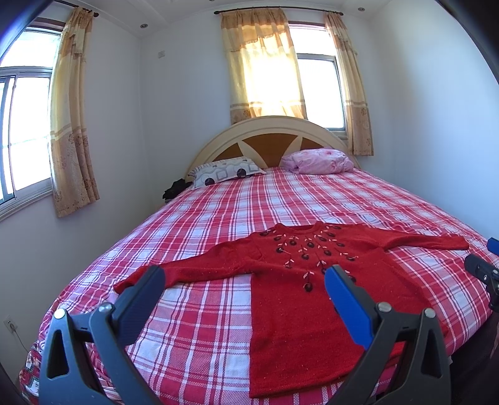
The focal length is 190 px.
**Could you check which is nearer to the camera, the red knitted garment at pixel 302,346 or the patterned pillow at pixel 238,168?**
the red knitted garment

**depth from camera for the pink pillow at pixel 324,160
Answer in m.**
1.45 m

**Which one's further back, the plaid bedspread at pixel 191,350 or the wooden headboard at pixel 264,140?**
the wooden headboard

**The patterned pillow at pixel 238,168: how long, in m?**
0.53 m

